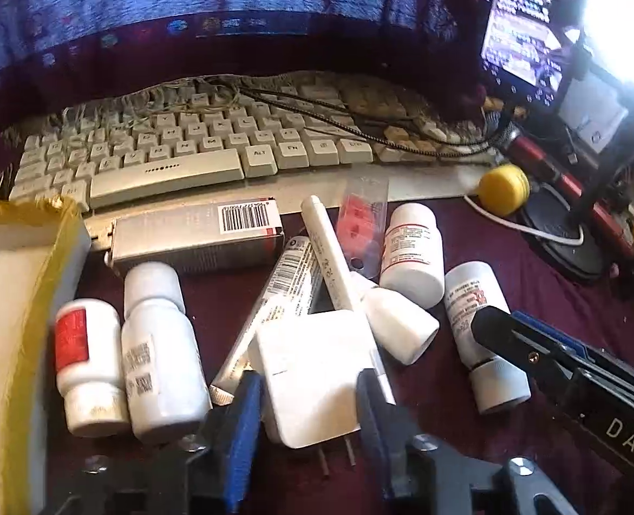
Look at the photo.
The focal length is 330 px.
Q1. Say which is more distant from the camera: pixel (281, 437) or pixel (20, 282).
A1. pixel (20, 282)

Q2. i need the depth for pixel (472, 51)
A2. 0.210 meters

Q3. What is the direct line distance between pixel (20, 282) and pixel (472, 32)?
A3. 0.366 meters

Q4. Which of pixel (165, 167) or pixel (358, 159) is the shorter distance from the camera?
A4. pixel (165, 167)

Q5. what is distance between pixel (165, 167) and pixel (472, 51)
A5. 0.249 meters

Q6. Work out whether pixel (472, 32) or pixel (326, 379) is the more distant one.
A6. pixel (472, 32)

